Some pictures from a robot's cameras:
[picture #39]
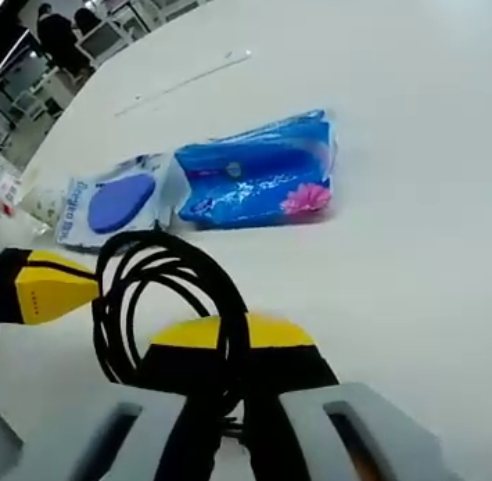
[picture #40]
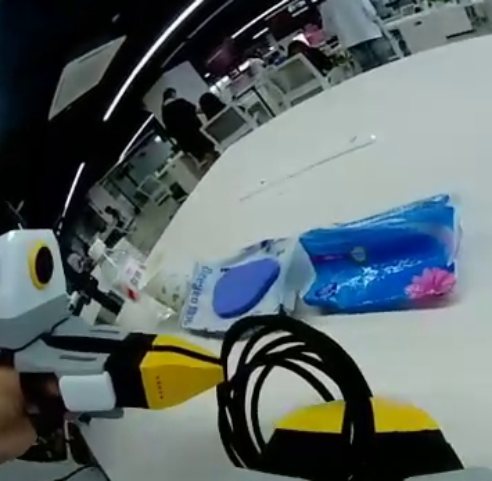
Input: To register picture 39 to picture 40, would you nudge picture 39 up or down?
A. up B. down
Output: B.
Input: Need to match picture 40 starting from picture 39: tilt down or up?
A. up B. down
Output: A.
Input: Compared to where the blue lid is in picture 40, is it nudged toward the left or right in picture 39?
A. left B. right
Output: A.
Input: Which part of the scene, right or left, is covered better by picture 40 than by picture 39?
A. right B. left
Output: B.
